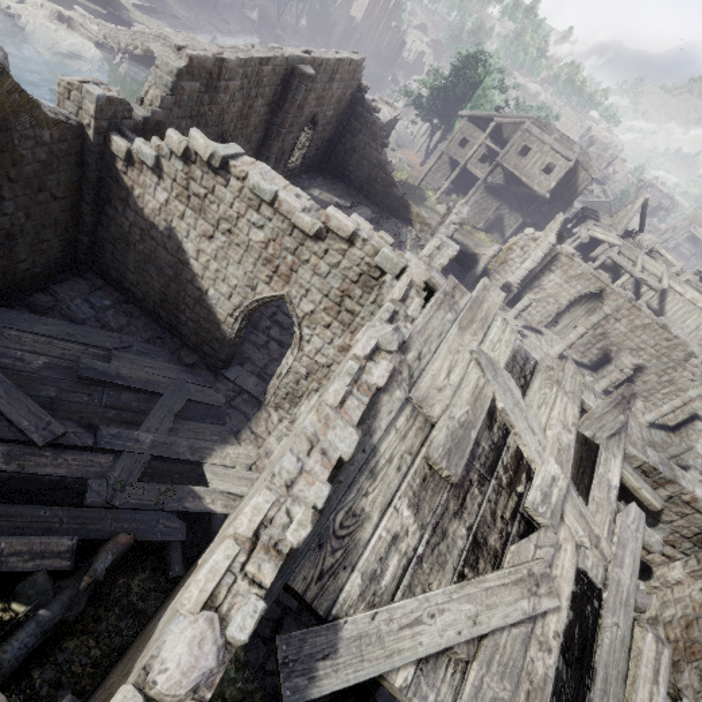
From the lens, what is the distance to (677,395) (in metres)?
29.0

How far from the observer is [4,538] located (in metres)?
7.81

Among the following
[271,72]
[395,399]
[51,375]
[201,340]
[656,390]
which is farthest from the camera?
[656,390]

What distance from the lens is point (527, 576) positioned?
672 centimetres

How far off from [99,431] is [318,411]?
7.29 m

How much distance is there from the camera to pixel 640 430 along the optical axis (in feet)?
89.4

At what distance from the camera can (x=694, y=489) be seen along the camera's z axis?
10206 millimetres

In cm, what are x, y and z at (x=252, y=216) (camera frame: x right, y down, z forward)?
(-250, -339, 1067)

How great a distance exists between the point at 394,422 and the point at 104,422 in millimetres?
7964

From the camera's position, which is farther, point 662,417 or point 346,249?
point 662,417

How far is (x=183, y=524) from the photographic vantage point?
10.0 metres

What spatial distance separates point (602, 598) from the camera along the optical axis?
25.5ft

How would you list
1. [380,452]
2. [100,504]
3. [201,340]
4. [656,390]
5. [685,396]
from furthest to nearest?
[656,390]
[685,396]
[201,340]
[100,504]
[380,452]

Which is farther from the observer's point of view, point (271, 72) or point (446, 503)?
point (271, 72)

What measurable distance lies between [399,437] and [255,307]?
6903mm

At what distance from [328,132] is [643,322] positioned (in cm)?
2240

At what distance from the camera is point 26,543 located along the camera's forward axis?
794 cm

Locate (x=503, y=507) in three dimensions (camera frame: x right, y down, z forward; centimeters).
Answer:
(255, 264, 750)

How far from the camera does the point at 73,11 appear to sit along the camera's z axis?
110 ft

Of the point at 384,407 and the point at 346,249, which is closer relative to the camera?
the point at 384,407

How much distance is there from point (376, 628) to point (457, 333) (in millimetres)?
5435

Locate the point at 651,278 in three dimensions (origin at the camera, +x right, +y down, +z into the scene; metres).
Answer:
(24.35, -5.95, 36.97)

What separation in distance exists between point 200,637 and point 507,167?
129ft
